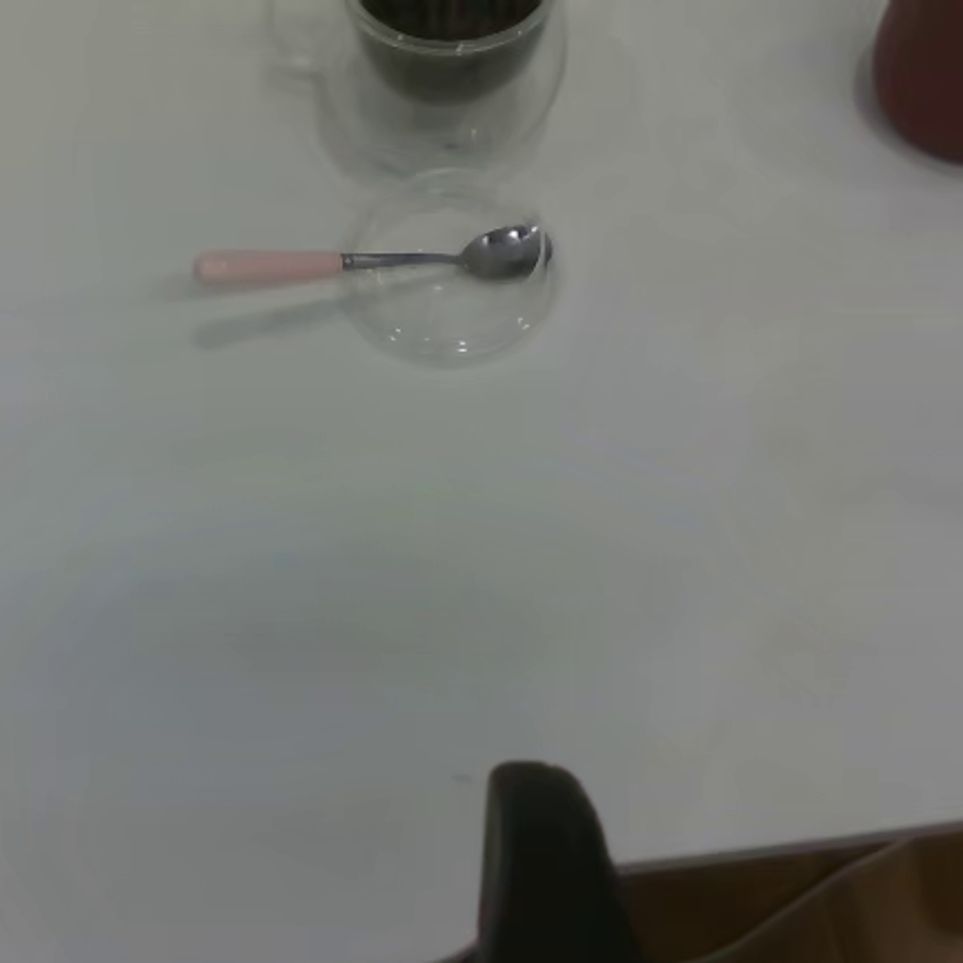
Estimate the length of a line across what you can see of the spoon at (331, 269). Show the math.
Real span ≈ 14.1 cm
Edge pixels: (201, 281), (551, 249)
Span in the image = √((551 − 201)² + (281 − 249)²) = 351 px
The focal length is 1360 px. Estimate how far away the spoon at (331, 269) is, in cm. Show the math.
Depth = focal length × real span / span in the image = 1360 × 14.1 / 351 = 54.6 cm
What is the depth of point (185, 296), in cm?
56.2
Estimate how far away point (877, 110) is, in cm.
57.9
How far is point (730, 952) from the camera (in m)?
1.140
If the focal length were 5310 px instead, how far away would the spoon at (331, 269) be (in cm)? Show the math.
Depth = focal length × real span / span in the image = 5310 × 14.1 / 351 = 213.3 cm
